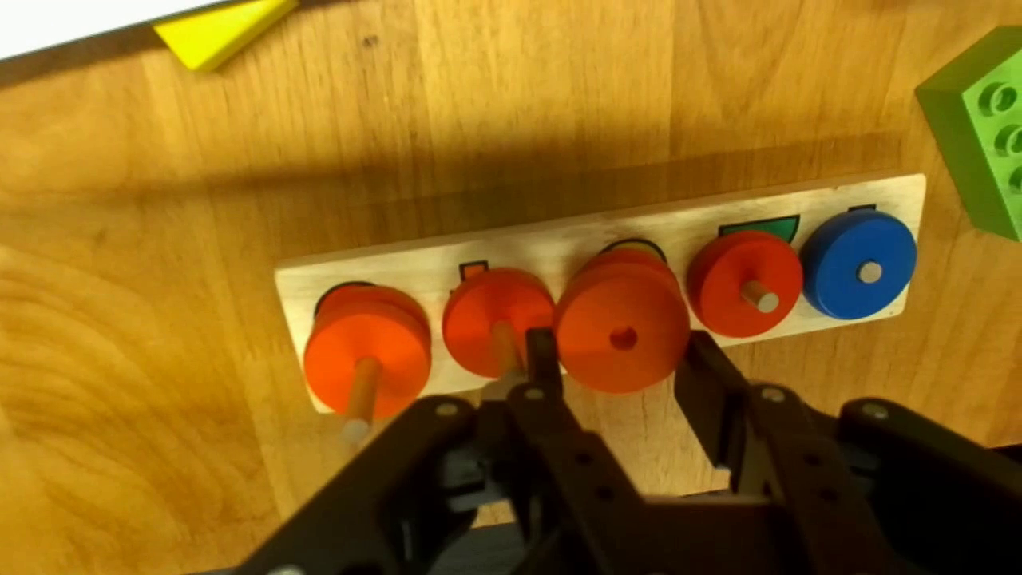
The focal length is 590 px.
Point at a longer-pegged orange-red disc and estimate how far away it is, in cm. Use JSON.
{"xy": [488, 315], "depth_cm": 17.7}
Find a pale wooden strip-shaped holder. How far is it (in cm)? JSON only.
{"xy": [679, 232], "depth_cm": 18.2}
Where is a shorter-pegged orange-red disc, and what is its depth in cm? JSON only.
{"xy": [726, 275], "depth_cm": 17.8}
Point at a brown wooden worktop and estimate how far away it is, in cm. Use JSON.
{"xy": [519, 87], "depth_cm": 17.6}
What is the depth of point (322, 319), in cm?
16.6
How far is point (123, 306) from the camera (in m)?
0.187
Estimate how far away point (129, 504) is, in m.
0.216
